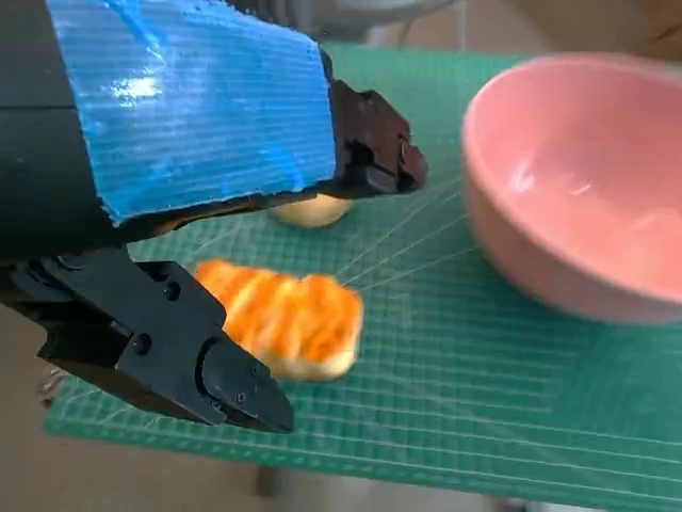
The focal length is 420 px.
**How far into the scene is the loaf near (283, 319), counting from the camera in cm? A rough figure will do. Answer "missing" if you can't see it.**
23 cm

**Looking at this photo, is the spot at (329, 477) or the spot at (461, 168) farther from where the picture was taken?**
the spot at (461, 168)

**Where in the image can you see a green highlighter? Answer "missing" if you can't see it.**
missing

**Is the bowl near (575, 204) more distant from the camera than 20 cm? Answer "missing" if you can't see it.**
yes

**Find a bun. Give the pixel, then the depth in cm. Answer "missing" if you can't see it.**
(310, 210), 31 cm

